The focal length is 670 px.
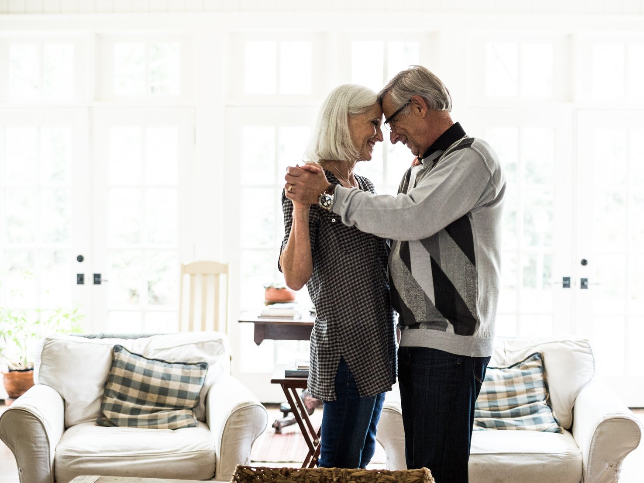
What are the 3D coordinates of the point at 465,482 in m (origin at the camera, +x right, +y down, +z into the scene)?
(0.36, 0.60, 1.65)

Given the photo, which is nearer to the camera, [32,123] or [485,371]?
[485,371]

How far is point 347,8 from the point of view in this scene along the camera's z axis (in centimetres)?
474

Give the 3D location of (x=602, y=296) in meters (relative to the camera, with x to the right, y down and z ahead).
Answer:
(2.03, 0.40, 4.75)

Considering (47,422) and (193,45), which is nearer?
(47,422)

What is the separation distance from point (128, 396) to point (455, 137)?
198cm

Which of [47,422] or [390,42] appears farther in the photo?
[390,42]

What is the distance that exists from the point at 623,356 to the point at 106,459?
3715 mm

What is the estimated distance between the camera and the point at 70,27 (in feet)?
16.1

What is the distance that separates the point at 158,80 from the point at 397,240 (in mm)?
3757

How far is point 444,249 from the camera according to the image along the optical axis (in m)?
1.61

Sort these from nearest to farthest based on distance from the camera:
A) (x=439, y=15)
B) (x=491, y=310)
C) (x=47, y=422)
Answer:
(x=491, y=310)
(x=47, y=422)
(x=439, y=15)

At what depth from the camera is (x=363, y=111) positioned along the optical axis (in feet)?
5.70

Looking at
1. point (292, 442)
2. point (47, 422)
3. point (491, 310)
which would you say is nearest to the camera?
point (491, 310)

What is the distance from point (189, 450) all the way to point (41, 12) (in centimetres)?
370

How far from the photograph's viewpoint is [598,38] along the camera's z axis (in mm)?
4776

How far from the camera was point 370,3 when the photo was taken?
4731mm

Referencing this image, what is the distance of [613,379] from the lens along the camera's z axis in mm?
4732

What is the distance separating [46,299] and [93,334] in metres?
1.95

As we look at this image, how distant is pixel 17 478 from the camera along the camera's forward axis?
3.24m

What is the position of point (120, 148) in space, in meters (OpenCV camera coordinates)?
(-1.47, -0.68, 4.95)

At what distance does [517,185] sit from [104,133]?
3006mm

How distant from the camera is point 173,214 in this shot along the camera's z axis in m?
4.94
